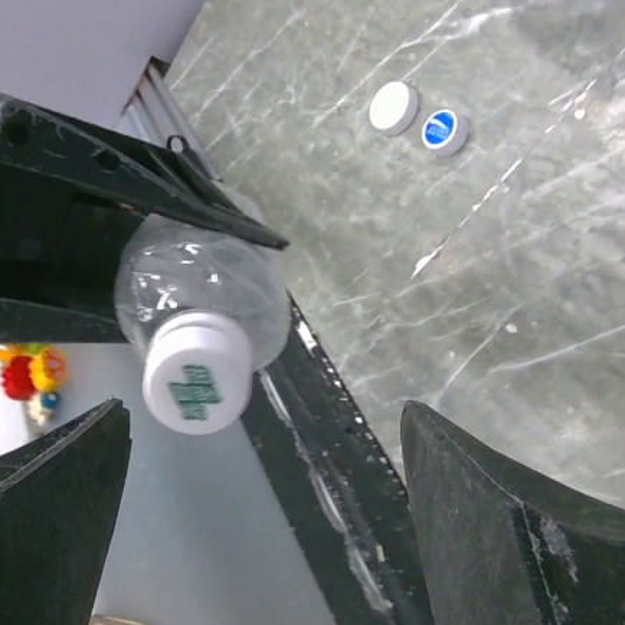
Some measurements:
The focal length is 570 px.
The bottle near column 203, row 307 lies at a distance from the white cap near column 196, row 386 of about 0.035m.
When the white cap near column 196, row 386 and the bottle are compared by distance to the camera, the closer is the white cap.
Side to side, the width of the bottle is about 0.062m.
